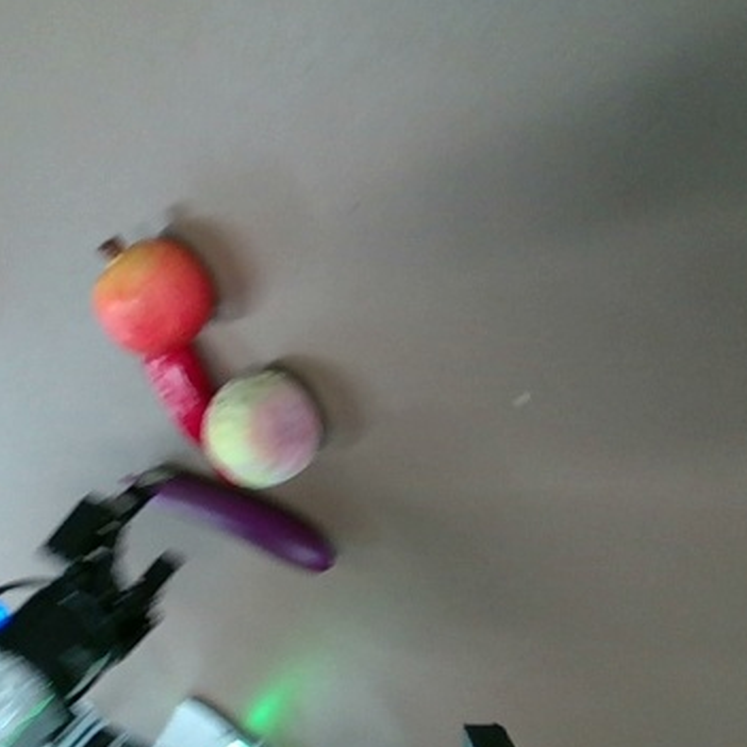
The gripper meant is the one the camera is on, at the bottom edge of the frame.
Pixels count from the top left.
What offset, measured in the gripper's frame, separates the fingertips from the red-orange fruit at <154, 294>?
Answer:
Left 6.3 centimeters, up 11.0 centimeters, forward 38.6 centimeters.
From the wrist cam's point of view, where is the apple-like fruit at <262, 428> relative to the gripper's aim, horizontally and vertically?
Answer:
Right 0.7 centimeters, up 2.3 centimeters.
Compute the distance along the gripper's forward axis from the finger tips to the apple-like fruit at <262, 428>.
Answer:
Around 38.3 centimeters.
